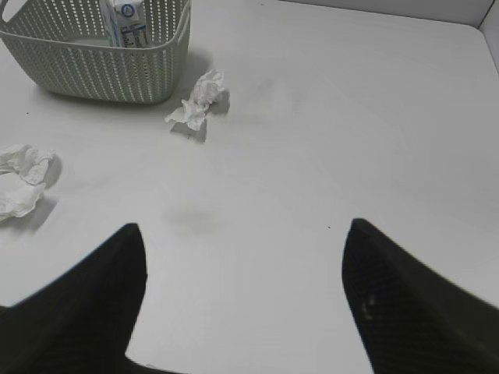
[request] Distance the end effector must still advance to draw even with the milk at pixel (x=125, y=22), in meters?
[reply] 0.38 meters
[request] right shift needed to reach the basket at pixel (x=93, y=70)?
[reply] no
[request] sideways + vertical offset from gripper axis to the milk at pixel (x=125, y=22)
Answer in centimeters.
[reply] left by 13 centimeters, then up by 5 centimeters
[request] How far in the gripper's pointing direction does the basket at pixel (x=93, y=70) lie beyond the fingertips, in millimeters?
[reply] 330 millimeters
